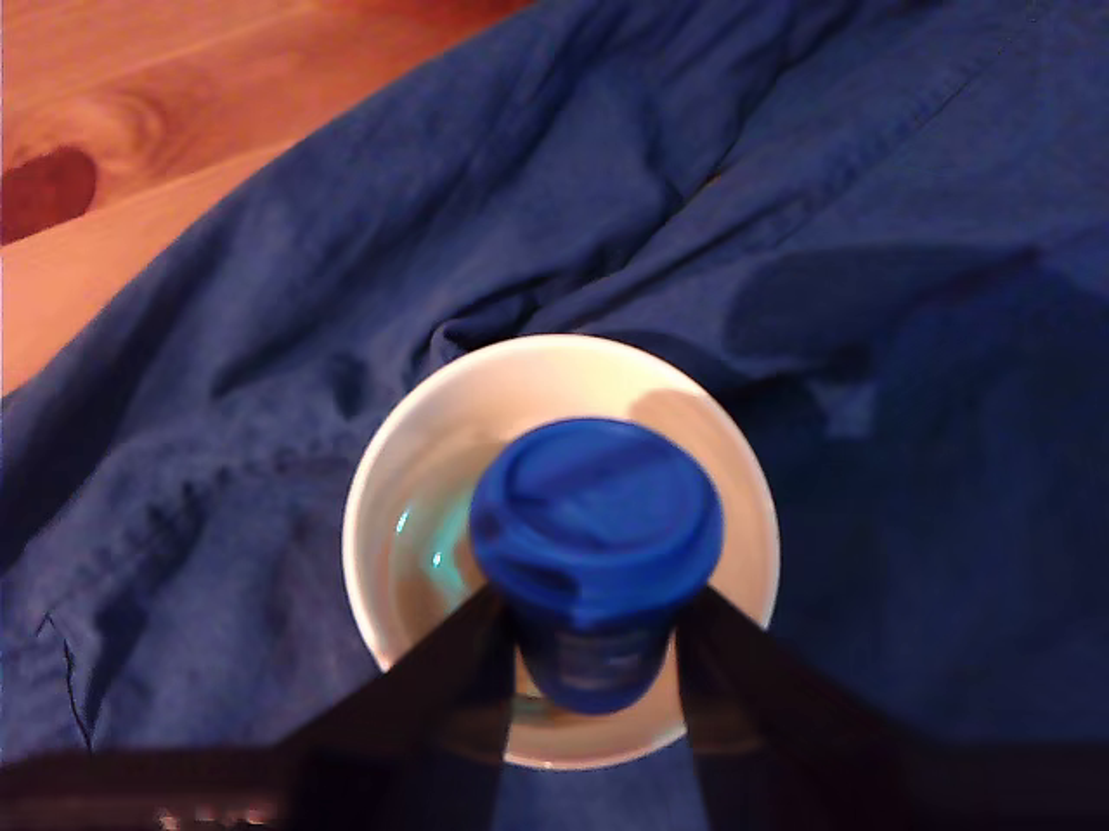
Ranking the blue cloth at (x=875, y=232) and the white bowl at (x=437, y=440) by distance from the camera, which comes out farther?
The more distant is the blue cloth.
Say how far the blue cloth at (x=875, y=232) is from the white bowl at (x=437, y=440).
Somewhere around 5.5 inches.
